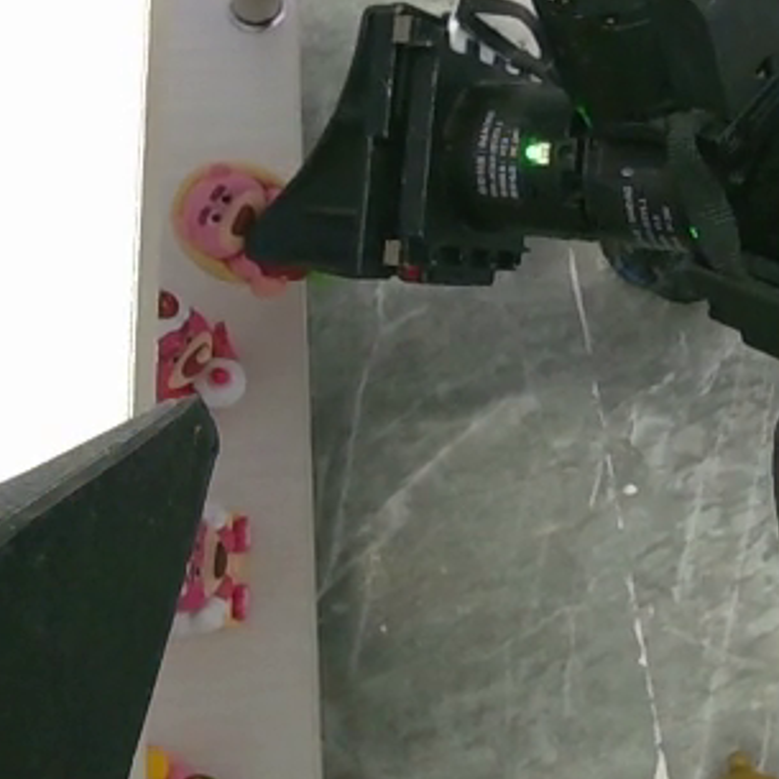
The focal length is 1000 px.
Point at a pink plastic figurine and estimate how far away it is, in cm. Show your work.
Location: (220, 197)
Edges: (215, 163), (246, 284)
Size in pixels = √((246 − 215)² + (284 − 163)²) = 125 px
True size ≈ 5.7 cm
Distance = focal length × true size ÷ size in pixels = 1000 × 5.7 ÷ 125 = 45.6 cm
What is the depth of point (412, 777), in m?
0.47
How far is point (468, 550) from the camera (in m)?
0.51
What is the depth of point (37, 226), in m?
0.18
